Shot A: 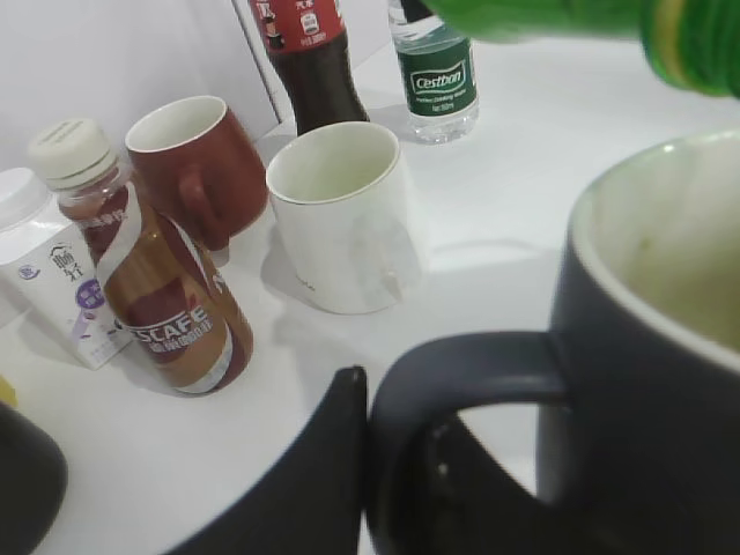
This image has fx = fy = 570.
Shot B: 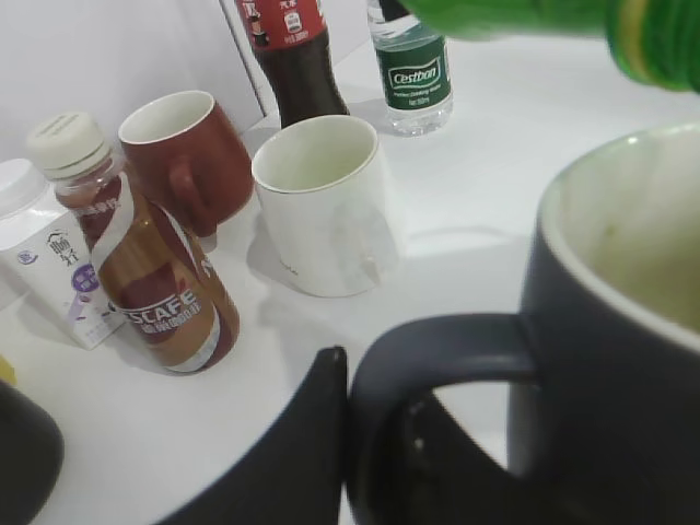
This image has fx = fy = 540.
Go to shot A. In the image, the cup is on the left.
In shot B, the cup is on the left.
